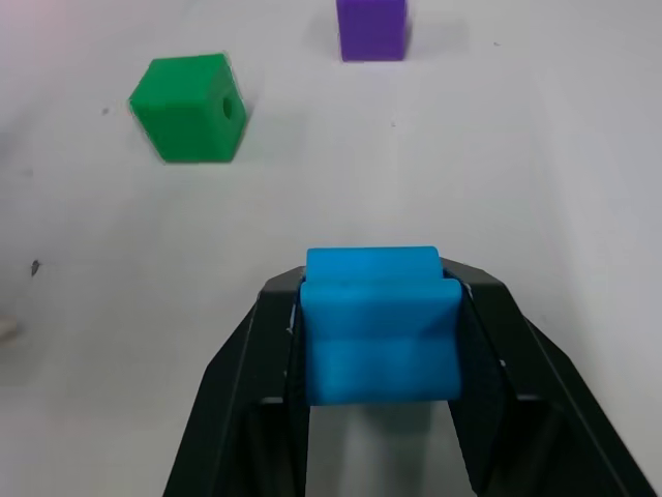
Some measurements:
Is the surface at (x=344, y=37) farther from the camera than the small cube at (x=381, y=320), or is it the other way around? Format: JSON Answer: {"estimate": "surface at (x=344, y=37)"}
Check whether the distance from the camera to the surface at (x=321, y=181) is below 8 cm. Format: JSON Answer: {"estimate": false}
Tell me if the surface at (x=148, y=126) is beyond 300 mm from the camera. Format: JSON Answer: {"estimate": false}
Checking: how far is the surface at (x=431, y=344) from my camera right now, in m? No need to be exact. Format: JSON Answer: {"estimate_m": 0.08}
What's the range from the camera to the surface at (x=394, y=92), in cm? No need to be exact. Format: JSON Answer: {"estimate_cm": 17}
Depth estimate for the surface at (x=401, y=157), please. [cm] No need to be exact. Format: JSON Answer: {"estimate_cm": 15}
